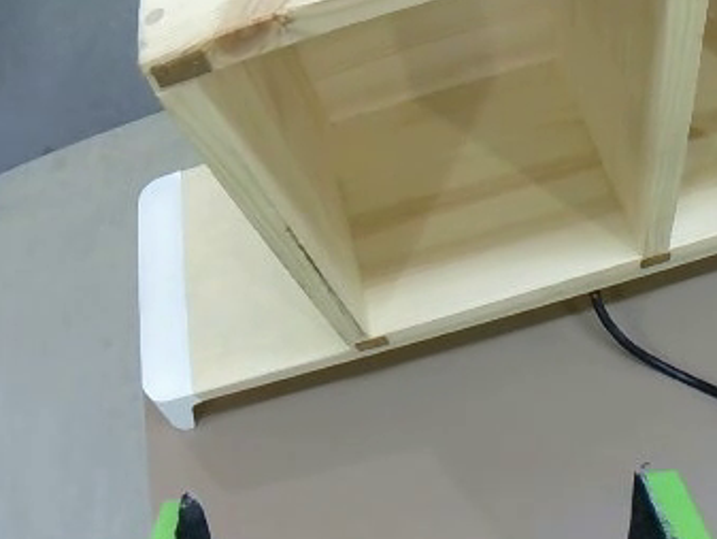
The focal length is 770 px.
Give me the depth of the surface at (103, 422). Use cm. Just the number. 137.6
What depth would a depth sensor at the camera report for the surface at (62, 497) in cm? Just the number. 132.5
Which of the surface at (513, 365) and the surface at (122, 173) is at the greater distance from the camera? surface at (122, 173)
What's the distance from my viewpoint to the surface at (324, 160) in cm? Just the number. 50.6
